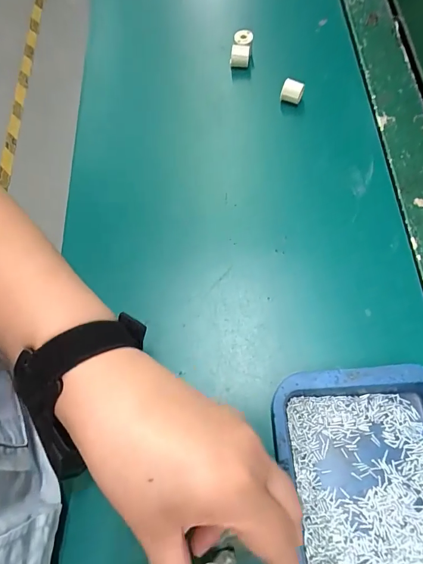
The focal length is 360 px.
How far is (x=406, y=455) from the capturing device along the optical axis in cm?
24.2

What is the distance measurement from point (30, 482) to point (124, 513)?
0.093 meters

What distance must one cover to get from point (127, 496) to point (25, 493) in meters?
0.094

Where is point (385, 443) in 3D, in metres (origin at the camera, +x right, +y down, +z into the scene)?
(0.120, 0.111, 0.247)

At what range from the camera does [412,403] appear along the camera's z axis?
0.840 ft

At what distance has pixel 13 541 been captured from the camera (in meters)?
0.187

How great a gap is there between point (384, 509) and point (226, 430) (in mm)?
134

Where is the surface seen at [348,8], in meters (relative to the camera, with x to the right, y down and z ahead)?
(0.156, -0.312, 0.408)

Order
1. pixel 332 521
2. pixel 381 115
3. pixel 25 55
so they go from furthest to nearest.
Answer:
pixel 25 55, pixel 381 115, pixel 332 521

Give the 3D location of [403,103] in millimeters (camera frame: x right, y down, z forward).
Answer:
(190, -176, 353)

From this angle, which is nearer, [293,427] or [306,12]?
[293,427]

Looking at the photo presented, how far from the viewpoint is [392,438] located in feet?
0.811

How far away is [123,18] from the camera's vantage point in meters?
0.584

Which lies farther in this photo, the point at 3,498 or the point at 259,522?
the point at 3,498

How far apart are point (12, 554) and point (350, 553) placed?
0.195m

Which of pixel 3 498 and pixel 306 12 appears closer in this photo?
pixel 3 498

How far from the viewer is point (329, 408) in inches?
10.04

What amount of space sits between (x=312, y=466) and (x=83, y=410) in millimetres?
159

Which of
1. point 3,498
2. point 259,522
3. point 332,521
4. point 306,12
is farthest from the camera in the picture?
point 306,12

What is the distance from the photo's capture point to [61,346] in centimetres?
19.3

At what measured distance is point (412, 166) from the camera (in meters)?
0.328

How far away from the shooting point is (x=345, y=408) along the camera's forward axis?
0.839ft

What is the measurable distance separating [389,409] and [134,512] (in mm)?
184
